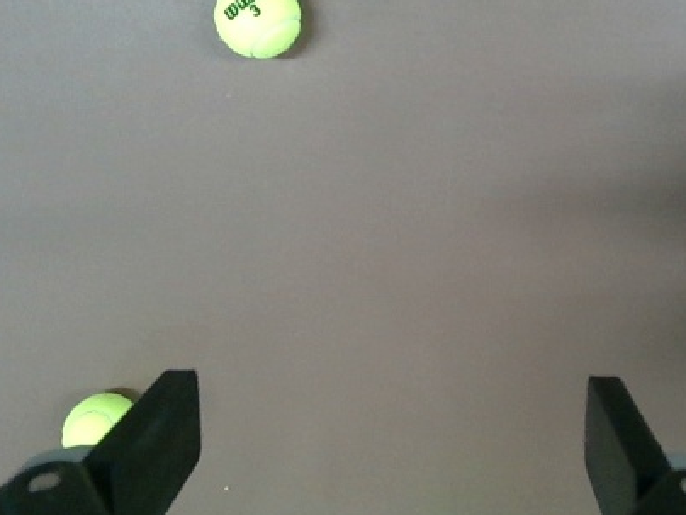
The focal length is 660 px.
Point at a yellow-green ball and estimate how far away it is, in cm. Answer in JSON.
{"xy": [257, 12], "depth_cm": 52.2}
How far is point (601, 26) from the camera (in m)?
0.58
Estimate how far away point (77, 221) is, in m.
0.61
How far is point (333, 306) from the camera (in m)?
0.63
